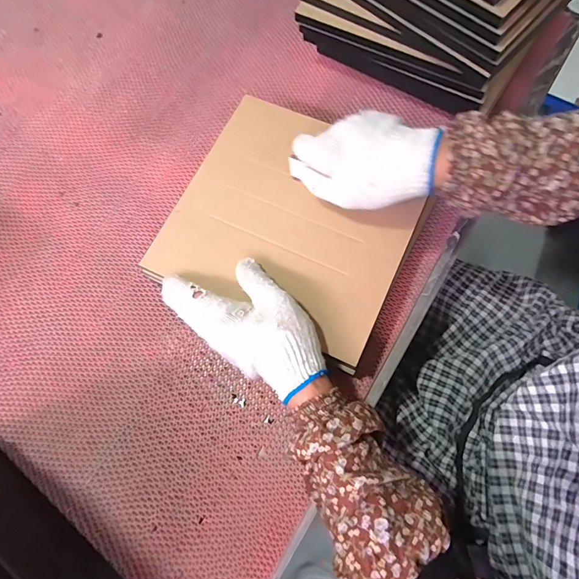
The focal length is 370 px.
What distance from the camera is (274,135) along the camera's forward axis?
0.419 meters

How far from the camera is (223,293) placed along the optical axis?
1.222 ft

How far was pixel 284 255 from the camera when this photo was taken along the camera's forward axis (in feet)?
1.255

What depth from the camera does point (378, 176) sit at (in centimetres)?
32.7

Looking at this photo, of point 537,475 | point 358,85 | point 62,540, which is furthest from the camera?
point 358,85

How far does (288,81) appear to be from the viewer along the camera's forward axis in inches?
19.78

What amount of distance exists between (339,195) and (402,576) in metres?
0.306

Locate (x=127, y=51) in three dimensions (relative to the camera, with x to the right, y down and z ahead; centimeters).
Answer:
(-23.2, -34.2, 52.8)

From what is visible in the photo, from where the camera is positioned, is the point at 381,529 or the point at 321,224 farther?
the point at 321,224

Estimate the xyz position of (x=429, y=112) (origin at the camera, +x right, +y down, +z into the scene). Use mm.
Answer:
(182, -230, 473)

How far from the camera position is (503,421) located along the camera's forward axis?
35.1 centimetres

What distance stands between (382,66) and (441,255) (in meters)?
0.243

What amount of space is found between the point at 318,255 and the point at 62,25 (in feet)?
1.763

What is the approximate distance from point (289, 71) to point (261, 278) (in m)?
0.331

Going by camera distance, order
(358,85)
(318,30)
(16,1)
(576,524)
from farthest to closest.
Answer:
(16,1) → (358,85) → (318,30) → (576,524)

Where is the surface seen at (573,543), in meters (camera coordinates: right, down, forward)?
(0.183, 0.163, 0.237)

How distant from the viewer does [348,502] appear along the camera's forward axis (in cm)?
27.8

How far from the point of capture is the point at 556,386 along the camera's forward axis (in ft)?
0.983

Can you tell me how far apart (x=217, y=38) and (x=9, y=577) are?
629 millimetres

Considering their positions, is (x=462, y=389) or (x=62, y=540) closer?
(x=62, y=540)

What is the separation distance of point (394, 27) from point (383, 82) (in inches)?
3.01

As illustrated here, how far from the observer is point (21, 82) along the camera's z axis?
1.712 feet

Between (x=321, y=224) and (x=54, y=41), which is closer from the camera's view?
(x=321, y=224)
